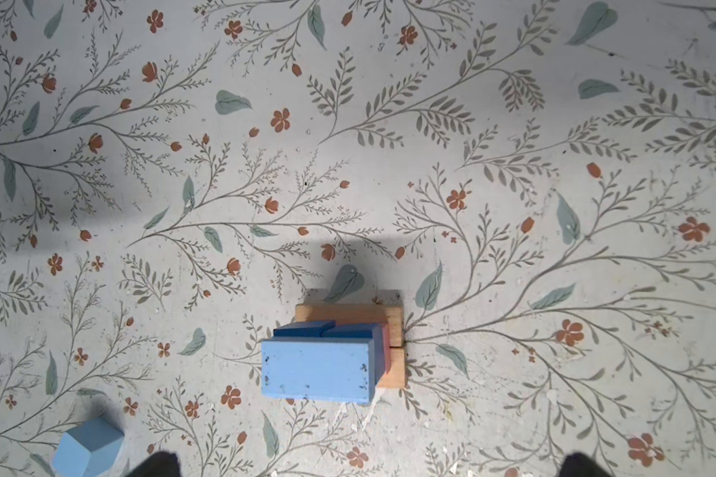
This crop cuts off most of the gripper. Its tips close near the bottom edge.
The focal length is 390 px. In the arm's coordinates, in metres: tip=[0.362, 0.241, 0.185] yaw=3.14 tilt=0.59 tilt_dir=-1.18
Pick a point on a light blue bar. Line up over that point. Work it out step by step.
Light blue bar: pixel (315, 367)
Spot straight below the gripper: (429, 351)
Gap right in the picture ≈ -0.052 m
Gap up in the picture ≈ 0.003 m
Picture right, in the arm's axes = (cos(yaw), sin(yaw)) = (cos(3.14), sin(3.14)) = (-1.000, 0.002)
Picture up, in the arm's axes = (-sin(yaw), cos(yaw)) = (-0.002, -1.000)
Move = gap right * picture right + gap up * picture up = -0.052 * (-1.000, 0.002) + 0.003 * (-0.002, -1.000) = (0.052, -0.003) m
Target = tip + move = (0.362, 0.241) + (0.052, -0.003) = (0.414, 0.238) m
Length of the move = sqrt(0.052^2 + (-0.003)^2) = 0.052 m
Already lined up (within 0.02 m)? 0.052 >= 0.02, so no
